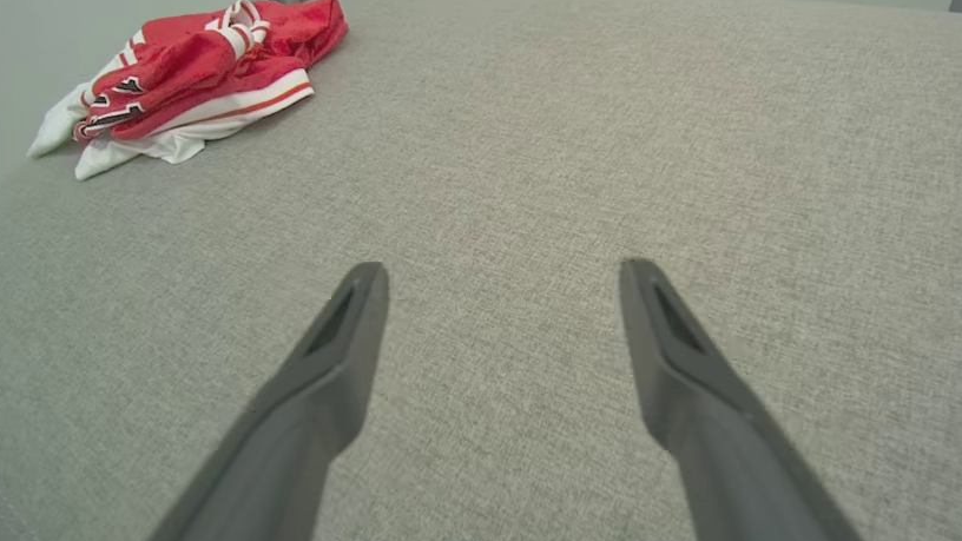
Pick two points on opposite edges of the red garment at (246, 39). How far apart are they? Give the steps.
Physical span ≈ 17.6 cm
Opposite edges: (85, 103), (337, 3)
Span in pixels = √((337 - 85)² + (103 - 3)²) = 271 px
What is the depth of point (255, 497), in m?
0.065
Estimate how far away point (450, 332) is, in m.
0.217
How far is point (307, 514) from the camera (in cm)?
7.2
